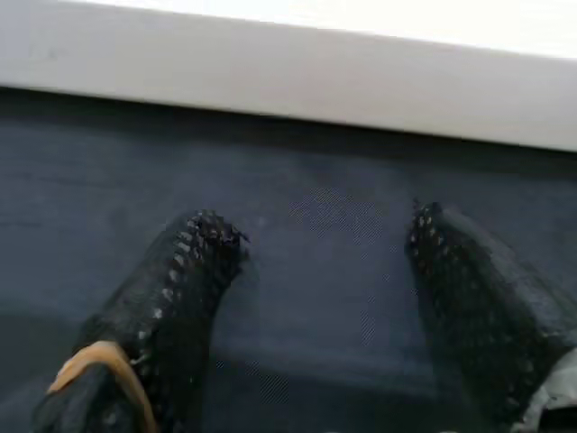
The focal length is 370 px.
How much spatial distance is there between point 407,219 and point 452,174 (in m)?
0.02

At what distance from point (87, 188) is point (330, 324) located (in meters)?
0.09

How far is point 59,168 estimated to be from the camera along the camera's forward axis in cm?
12.1

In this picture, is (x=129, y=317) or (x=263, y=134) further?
(x=263, y=134)

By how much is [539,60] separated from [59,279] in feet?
0.48

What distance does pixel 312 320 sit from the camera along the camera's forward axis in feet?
0.32

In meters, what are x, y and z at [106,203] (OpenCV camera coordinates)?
(-0.058, -0.003, 0.116)

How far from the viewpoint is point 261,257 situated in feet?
0.35

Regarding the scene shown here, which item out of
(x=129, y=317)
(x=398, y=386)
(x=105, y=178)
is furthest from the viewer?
(x=105, y=178)

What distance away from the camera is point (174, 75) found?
0.11 m

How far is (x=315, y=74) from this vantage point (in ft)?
0.35

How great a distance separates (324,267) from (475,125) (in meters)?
0.07

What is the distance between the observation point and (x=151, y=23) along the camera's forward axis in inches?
3.93

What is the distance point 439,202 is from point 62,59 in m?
0.13

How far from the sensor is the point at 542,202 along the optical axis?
115mm

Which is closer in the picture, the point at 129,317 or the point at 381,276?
the point at 129,317

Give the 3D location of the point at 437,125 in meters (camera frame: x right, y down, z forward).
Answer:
(0.047, -0.028, 0.115)

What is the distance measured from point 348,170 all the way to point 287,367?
0.06m

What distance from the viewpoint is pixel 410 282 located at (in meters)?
0.10

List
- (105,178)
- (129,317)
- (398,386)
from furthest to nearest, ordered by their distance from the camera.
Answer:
(105,178)
(398,386)
(129,317)

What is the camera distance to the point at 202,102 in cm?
11.9

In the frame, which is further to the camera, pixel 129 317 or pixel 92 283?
pixel 92 283

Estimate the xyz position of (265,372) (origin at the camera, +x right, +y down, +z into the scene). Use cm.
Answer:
(-0.6, 4.0, 9.0)
